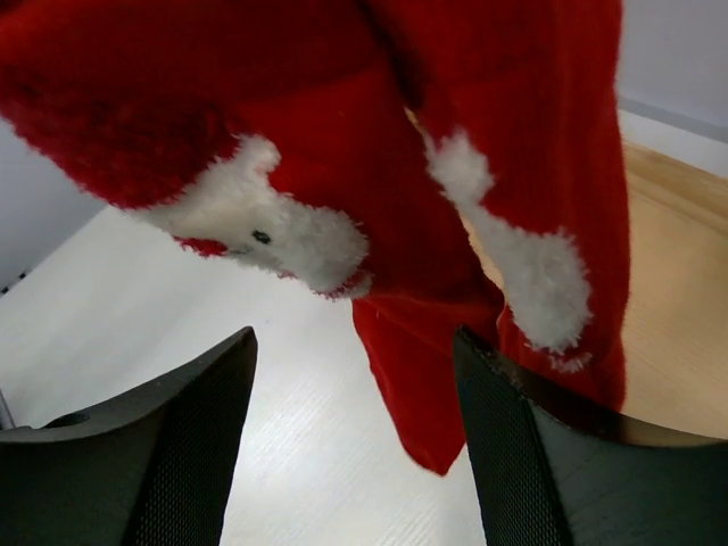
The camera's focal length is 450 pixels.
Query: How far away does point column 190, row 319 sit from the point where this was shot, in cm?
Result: 49.7
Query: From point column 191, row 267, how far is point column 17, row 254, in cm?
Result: 33.7
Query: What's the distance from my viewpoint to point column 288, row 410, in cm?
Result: 41.3
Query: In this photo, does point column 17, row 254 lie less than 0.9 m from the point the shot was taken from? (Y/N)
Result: Y
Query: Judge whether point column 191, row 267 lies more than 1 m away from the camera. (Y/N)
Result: N
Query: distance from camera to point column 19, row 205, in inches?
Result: 24.8
